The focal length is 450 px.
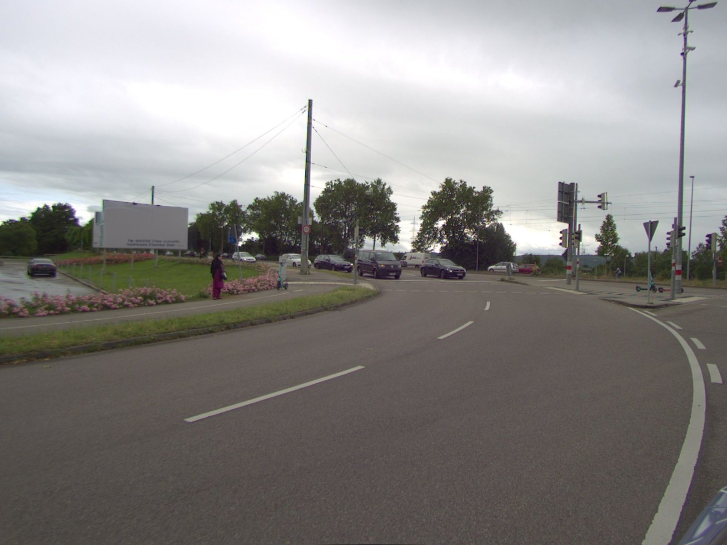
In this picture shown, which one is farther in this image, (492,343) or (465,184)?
(465,184)

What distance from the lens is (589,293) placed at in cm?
2141

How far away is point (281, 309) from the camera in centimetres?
1275

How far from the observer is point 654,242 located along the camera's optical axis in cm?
1666

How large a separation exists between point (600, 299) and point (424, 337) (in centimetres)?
1247

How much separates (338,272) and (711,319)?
2376cm

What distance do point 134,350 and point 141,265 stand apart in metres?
50.4

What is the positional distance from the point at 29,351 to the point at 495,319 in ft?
33.2

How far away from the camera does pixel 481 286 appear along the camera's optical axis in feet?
82.4

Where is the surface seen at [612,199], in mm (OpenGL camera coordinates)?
(17225, 4842, -30840)

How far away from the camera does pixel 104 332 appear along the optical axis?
29.1 feet

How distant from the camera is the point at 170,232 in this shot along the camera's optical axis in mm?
50286

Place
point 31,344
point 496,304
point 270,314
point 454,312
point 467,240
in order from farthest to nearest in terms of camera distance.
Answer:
point 467,240, point 496,304, point 454,312, point 270,314, point 31,344

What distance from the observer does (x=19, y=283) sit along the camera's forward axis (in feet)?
101

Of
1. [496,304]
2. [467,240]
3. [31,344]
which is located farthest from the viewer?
[467,240]

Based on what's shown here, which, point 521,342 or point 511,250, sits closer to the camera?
point 521,342

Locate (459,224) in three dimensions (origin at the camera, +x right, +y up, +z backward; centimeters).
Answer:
(1525, 734, -7157)

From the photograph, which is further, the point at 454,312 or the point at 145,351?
the point at 454,312

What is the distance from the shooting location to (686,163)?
73.6 ft

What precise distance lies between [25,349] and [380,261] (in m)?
24.6

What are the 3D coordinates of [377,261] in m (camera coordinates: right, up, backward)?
(0.96, 0.73, -31.31)

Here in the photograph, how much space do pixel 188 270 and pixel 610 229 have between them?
167ft

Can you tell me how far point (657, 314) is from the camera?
43.8 ft
